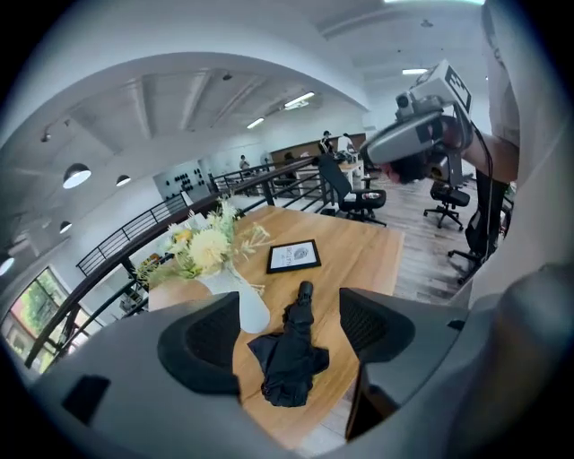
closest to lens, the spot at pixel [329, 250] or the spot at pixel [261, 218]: The spot at pixel [329, 250].
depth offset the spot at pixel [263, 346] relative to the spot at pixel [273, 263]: -0.281 meters.
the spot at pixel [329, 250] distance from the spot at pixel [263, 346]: 0.411 meters.
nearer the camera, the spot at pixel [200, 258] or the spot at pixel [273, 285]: The spot at pixel [200, 258].
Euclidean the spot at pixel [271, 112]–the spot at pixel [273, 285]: 6.734 meters.
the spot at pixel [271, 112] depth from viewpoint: 4.746 meters.
